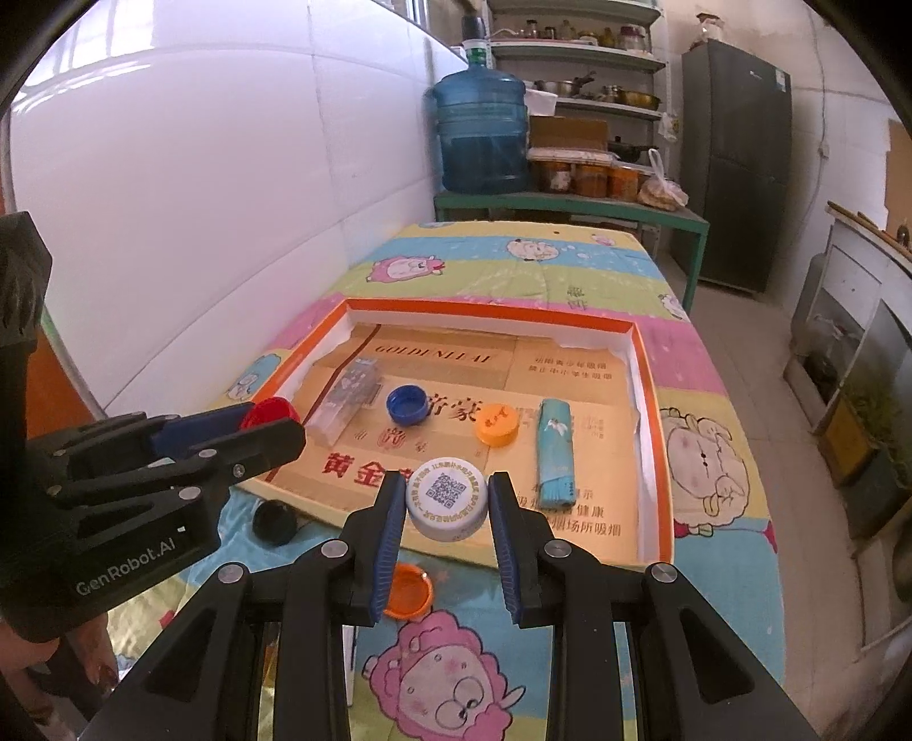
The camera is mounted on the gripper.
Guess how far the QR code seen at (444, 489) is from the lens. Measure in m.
The camera is 0.119 m from the QR code seen at (444, 489).
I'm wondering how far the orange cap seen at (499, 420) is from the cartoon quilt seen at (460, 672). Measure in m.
I get 0.160 m.
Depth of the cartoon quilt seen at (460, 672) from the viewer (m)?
It's 0.132 m away.
